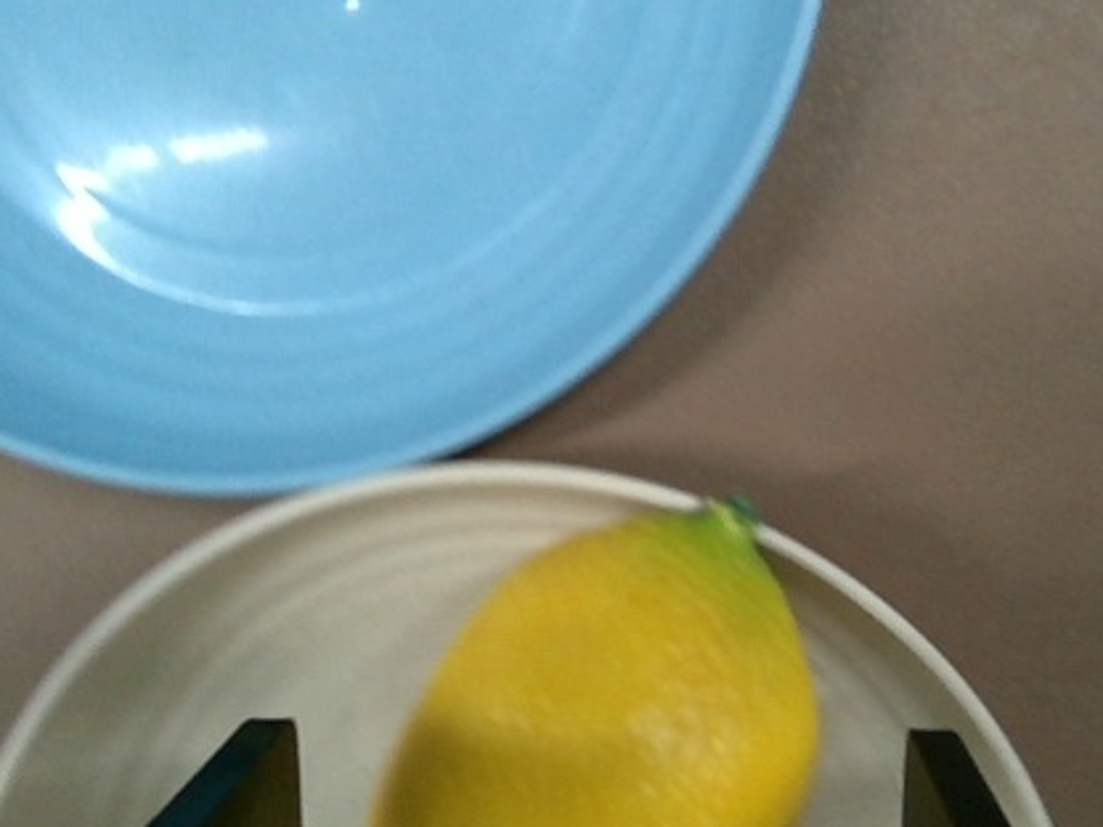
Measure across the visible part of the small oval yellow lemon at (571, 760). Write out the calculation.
True size ≈ 6.0 cm
Opposite edges: (391, 760), (815, 760)
Size in pixels = 815 − 391 = 424 px
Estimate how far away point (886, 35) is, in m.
0.176
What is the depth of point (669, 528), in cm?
15.1
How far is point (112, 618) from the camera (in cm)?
16.7
